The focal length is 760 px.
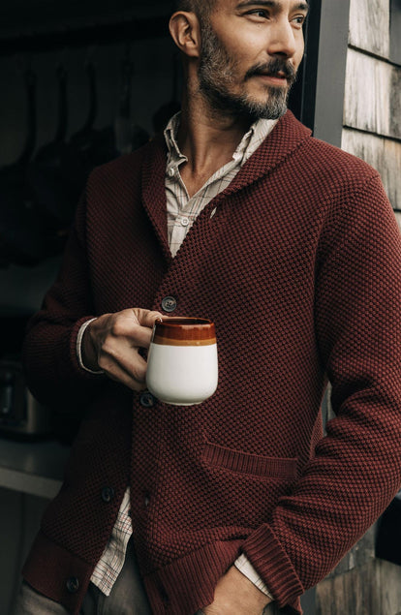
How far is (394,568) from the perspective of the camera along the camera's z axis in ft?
6.42

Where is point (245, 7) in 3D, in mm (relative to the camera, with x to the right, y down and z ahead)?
(79, -525, 1323)

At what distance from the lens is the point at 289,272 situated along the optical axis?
124cm

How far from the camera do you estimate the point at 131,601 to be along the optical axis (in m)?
1.25

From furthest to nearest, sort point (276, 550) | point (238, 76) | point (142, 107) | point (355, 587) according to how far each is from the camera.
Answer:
1. point (142, 107)
2. point (355, 587)
3. point (238, 76)
4. point (276, 550)

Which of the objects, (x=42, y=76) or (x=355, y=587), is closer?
(x=355, y=587)

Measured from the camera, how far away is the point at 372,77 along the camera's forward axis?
176cm

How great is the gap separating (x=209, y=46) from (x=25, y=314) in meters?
1.29

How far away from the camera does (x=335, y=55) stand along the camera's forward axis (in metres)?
1.60

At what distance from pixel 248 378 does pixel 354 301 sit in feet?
0.71

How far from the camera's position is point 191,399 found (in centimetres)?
104

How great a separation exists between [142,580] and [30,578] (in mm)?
269

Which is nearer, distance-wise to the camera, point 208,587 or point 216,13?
point 208,587

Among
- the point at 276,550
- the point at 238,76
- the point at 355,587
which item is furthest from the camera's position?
the point at 355,587

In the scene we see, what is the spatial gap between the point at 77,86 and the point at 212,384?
6.45 feet

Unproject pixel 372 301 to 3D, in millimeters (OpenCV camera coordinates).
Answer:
(269, -9, 1182)

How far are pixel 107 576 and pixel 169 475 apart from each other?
0.22m

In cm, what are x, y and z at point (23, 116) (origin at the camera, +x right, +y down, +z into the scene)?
(-68, -74, 292)

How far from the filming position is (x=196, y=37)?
4.72 ft

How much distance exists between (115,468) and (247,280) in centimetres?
40

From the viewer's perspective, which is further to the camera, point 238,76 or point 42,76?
point 42,76

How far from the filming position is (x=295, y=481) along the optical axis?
1281mm

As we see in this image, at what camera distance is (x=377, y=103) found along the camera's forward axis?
1780 millimetres
